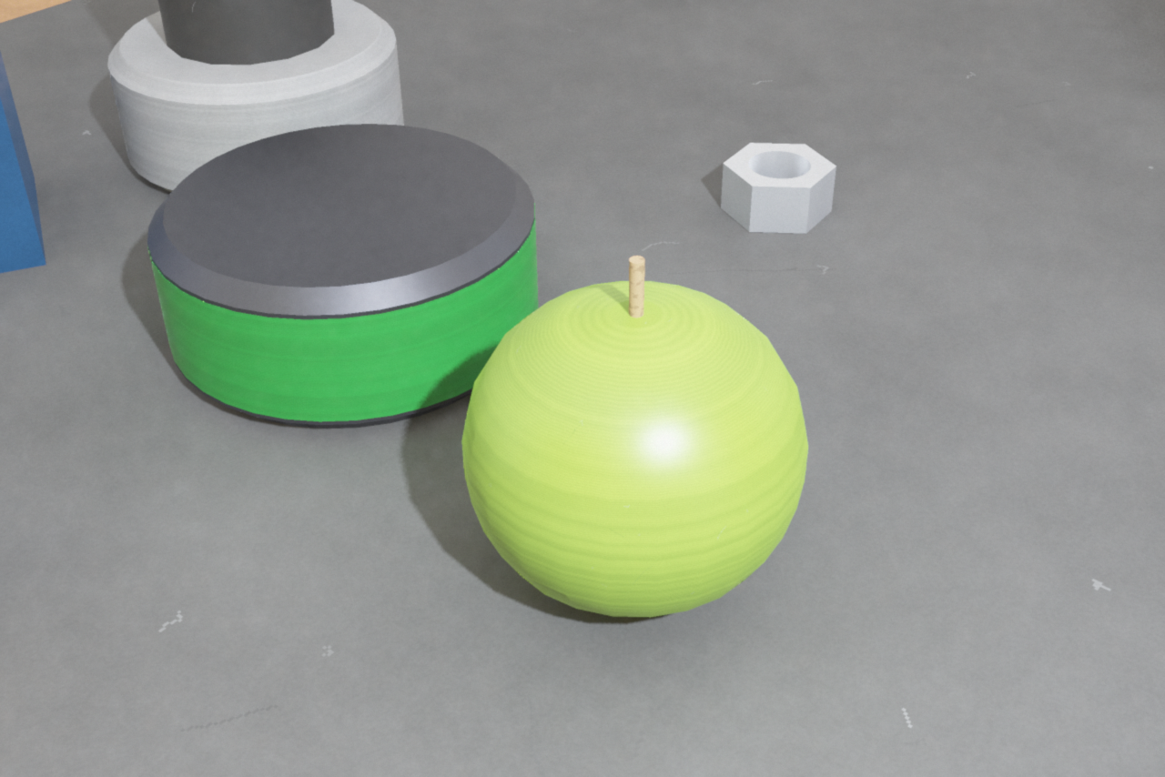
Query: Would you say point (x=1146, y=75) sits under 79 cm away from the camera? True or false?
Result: true
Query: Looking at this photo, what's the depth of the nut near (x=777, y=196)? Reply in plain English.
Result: 35.1 cm.
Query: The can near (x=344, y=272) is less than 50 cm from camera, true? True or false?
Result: true
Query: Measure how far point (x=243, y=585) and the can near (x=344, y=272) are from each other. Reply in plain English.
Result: Somewhere around 6.6 cm.
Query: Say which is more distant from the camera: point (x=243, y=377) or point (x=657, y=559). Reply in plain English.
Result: It's point (x=243, y=377).
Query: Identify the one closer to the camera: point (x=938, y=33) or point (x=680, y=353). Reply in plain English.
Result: The nearer one is point (x=680, y=353).
